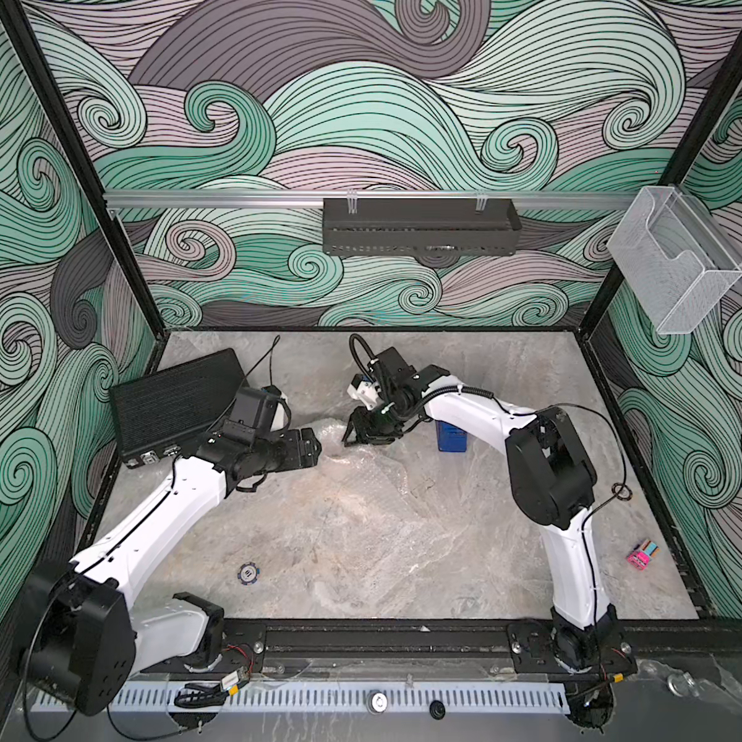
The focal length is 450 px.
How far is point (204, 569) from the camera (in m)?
0.836
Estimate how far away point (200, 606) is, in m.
0.654
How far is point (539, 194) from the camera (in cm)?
98.1
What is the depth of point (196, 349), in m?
1.196
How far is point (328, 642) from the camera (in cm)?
76.3
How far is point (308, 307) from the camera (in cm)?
123.3
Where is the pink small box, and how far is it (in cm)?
(639, 558), 82.3 cm
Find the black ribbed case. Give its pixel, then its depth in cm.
(158, 415), 98.4 cm
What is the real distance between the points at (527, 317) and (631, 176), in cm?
41.3
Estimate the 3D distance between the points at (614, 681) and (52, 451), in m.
1.044
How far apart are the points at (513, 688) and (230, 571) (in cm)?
51.4
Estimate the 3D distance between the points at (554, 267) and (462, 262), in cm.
23.4
